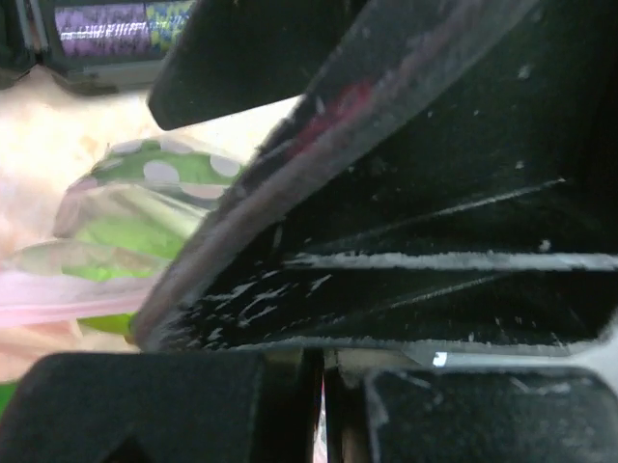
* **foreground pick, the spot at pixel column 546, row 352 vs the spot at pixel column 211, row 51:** The spot at pixel column 546, row 352.
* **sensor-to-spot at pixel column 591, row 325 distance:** 6.6 cm.
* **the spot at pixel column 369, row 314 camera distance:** 7.7 cm.
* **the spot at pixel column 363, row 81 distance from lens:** 4.6 cm.
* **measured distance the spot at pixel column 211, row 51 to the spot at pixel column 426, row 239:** 9.3 cm.
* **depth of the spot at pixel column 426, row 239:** 6.5 cm.
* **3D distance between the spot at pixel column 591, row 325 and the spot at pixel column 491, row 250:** 2.2 cm.
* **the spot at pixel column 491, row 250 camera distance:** 6.2 cm.
